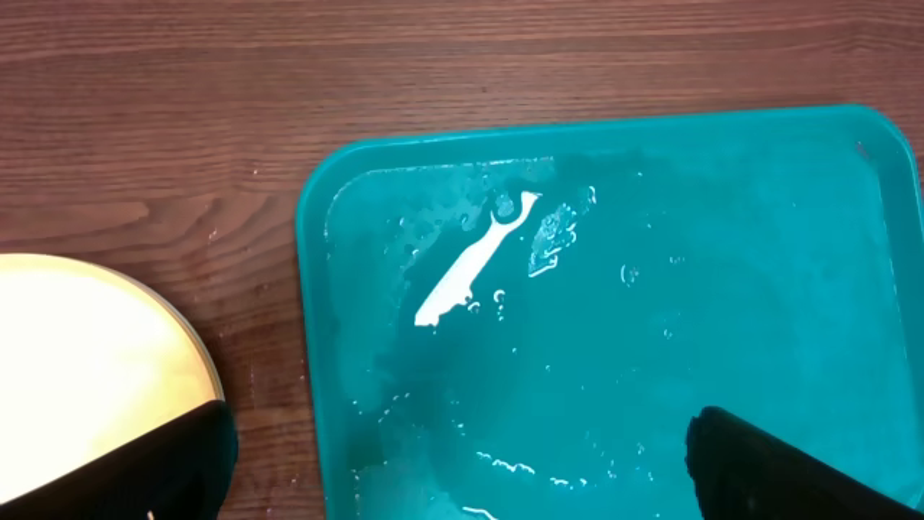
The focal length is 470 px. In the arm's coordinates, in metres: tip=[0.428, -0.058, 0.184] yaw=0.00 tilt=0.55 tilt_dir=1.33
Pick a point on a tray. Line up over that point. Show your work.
Tray: pixel (621, 318)
Spot straight below the gripper: (416, 342)
Error right in the image ≈ 0.129 m
Error up in the image ≈ 0.015 m
Image right, in the arm's axes = (cos(yaw), sin(yaw)) = (cos(0.00), sin(0.00)) = (1.000, 0.000)
Image up, in the arm's axes = (-sin(yaw), cos(yaw)) = (0.000, 1.000)
Move = error right · image right + error up · image up = 0.129 · (1.000, 0.000) + 0.015 · (0.000, 1.000) = (0.129, 0.015) m
Target = tip + move = (0.428, -0.058) + (0.129, 0.015) = (0.557, -0.043) m
Distance to move = √(0.129² + 0.015²) = 0.130 m
Lined up before moving (within 0.02 m)? 0.130 ≥ 0.02, so no
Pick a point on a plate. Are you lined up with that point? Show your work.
Plate: pixel (87, 360)
Spot straight below the gripper: (416, 342)
Error right in the image ≈ -0.176 m
Error up in the image ≈ -0.009 m
Image right, in the arm's axes = (cos(yaw), sin(yaw)) = (cos(0.00), sin(0.00)) = (1.000, 0.000)
Image up, in the arm's axes = (-sin(yaw), cos(yaw)) = (0.000, 1.000)
Move = error right · image right + error up · image up = -0.176 · (1.000, 0.000) + (-0.009) · (0.000, 1.000) = (-0.176, -0.009) m
Target = tip + move = (0.428, -0.058) + (-0.176, -0.009) = (0.252, -0.067) m
Distance to move = √((-0.176)² + (-0.009)²) = 0.176 m
Lined up (within 0.02 m)? 0.176 ≥ 0.02, so no
